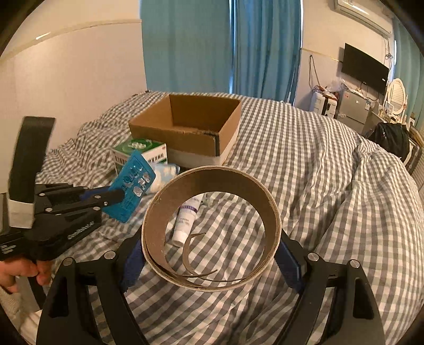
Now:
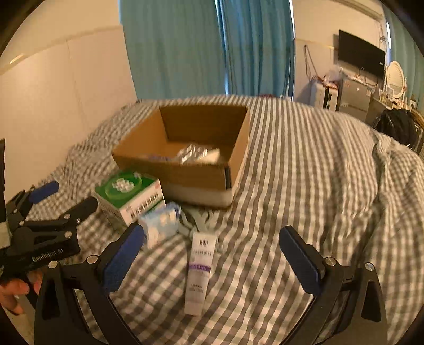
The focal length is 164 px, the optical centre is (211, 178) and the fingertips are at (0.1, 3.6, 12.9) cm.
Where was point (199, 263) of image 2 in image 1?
[189, 205]
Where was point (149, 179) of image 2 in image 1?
[157, 143]
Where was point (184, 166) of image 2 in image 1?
[186, 134]
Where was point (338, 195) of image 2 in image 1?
[309, 175]
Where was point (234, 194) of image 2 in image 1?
[222, 164]
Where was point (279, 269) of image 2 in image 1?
[252, 220]
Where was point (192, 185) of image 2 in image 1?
[190, 151]
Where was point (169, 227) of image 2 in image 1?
[169, 177]
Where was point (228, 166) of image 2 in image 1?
[218, 135]
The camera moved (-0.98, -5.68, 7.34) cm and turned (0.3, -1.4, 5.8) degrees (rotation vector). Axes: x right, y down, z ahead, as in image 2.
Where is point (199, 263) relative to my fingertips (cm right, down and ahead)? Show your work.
In image 1: (189, 205)
Lens distortion: too large to triangulate
Depth by eye ≈ 18.2 cm
Right of the camera ≈ -1.5 cm
Down from the camera ≈ 10.5 cm
Offset = (right, down, depth) - fingertips = (-1.5, 10.5, 18.2) - (0.1, 3.6, 12.9) = (-1.6, 6.9, 5.3) cm
Is that point where the fingertips would close? no
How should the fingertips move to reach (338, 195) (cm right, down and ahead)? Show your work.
In image 1: (309, 175)
Lens distortion: too large to triangulate
Depth by eye ≈ 22.8 cm
Right of the camera ≈ 22.6 cm
Down from the camera ≈ 3.2 cm
Offset = (right, down, depth) - fingertips = (22.6, 3.2, 22.8) - (0.1, 3.6, 12.9) = (22.5, -0.4, 9.9) cm
Is that point where the fingertips would close? no
